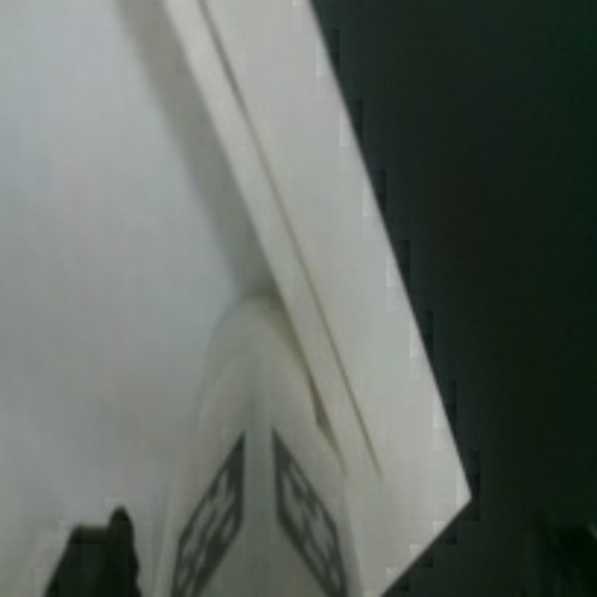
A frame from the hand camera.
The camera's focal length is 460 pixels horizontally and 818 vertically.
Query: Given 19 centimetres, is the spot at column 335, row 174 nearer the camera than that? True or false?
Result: true
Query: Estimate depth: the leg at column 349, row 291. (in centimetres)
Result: 12.1 centimetres
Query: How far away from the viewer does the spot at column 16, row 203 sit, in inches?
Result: 5.2 inches
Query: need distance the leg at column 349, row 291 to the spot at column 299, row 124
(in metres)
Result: 0.028 metres
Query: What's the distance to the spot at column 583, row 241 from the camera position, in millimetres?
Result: 155 millimetres
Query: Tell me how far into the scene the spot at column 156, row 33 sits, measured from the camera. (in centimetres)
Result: 12.9 centimetres
